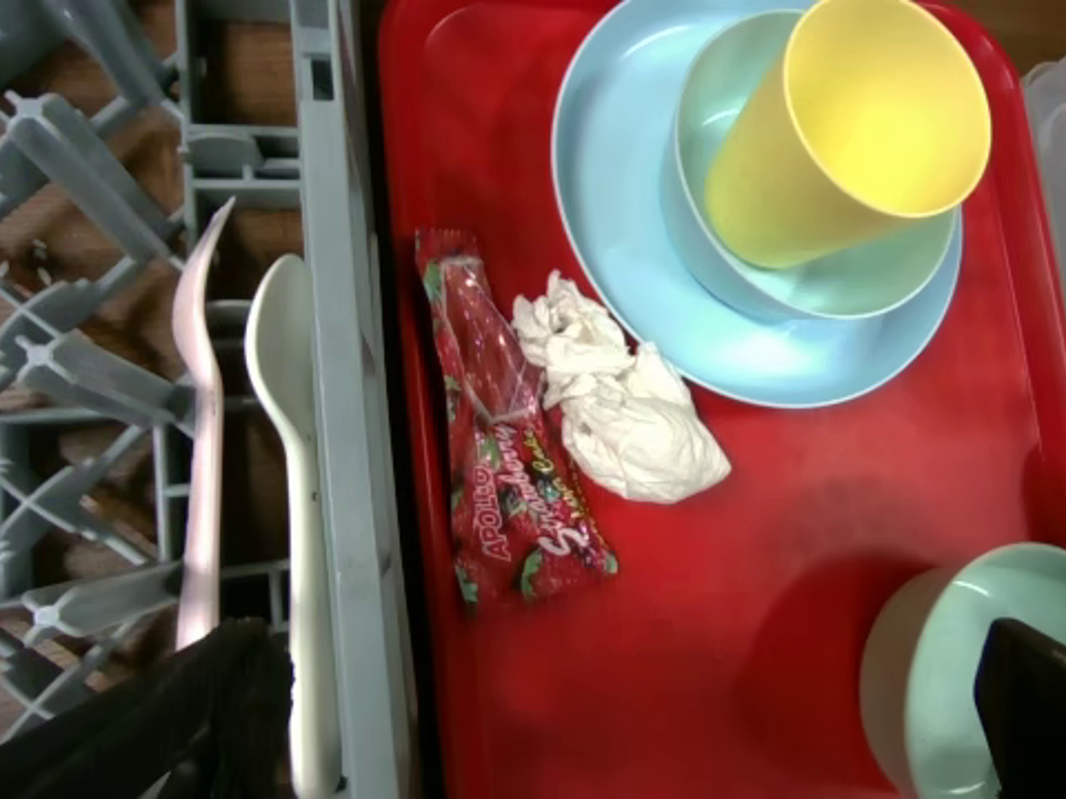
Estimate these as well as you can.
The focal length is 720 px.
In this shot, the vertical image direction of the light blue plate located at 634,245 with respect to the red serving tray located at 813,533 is up.
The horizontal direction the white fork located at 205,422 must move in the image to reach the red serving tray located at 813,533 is right.
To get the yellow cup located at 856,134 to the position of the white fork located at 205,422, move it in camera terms 196 mm left, 98 mm down and 46 mm back.
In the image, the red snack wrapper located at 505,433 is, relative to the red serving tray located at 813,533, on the left.
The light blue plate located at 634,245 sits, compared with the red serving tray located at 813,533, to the left in the photo.
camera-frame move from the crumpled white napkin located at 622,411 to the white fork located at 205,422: 116 mm left, 3 mm down and 39 mm back
